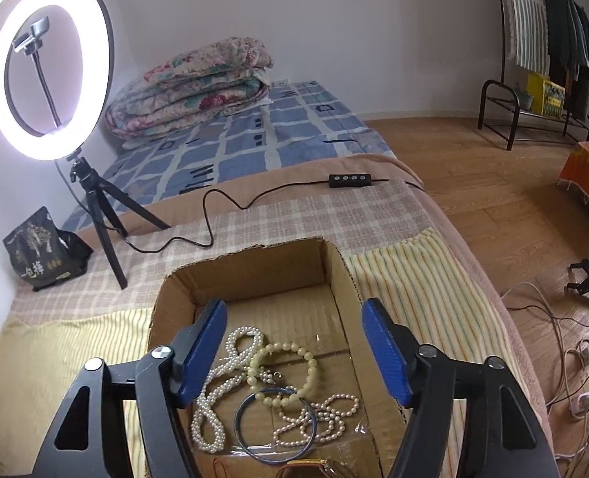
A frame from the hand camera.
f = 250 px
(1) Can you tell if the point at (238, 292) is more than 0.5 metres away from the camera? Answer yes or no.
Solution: no
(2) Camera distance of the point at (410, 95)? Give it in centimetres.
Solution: 132.6 centimetres
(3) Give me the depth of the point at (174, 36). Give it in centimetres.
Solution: 91.0 centimetres
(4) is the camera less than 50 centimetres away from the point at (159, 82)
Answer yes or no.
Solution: no
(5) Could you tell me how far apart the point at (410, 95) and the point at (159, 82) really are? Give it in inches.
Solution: 57.1 inches
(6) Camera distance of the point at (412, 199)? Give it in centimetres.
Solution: 33.1 centimetres
